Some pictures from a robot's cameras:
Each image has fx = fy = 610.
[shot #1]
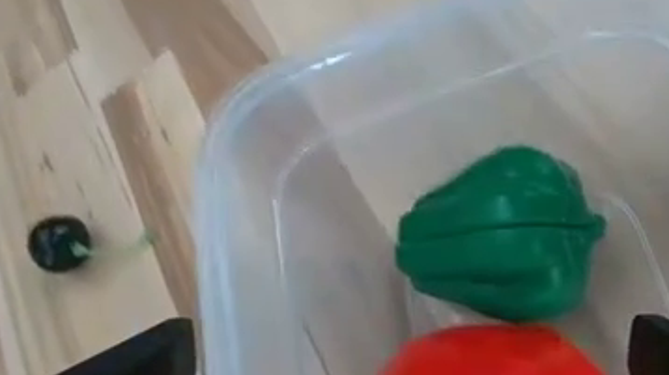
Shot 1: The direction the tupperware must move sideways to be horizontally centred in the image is left.
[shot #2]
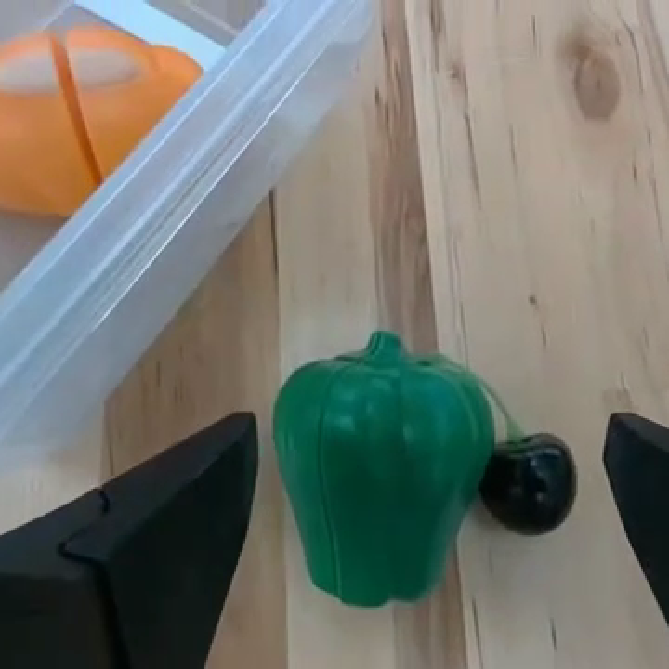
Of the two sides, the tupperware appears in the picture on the left.
